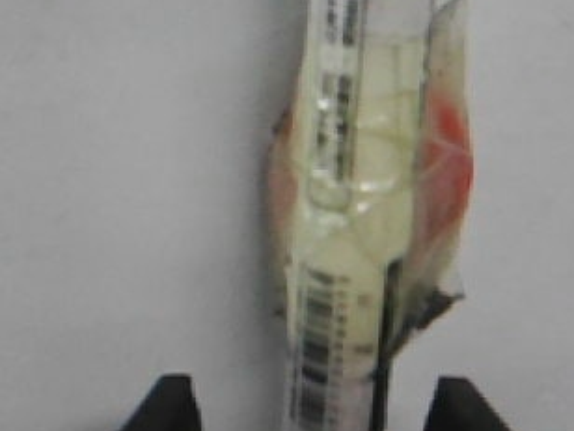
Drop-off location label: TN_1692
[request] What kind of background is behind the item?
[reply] A plain light grey surface
[request] Calculate the distance from pixel (x=483, y=286) to the point at pixel (x=360, y=146). Give it in centimeters.
[reply] 5 cm
[request] Find the depth of the point at pixel (x=360, y=146). Give it in centimeters.
[reply] 11 cm
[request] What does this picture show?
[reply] A blurry close-up shows a long, pale item with a barcode and clear, shiny wrapping, with reddish patches at its sides and dark gripper tips at the bottom edge of the view.
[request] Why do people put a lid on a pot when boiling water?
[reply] A lid keeps the heat in, so the water boils faster.
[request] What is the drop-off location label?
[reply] TN_1692
